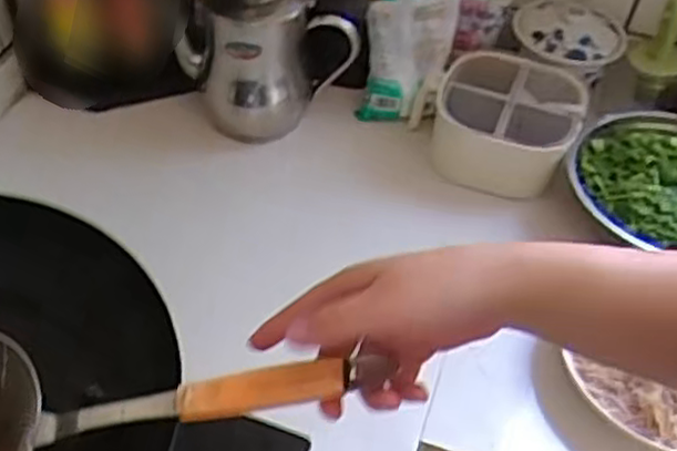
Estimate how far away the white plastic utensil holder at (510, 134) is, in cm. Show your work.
Opposite edges: (436, 95), (578, 138)
Physical size ≈ 15.8 cm
Size in the image = √((578 − 436)² + (138 − 95)²) = 148 px
Focal length ≈ 770 px
Depth = focal length × physical size / size in the image = 770 × 15.8 / 148 = 82.2 cm
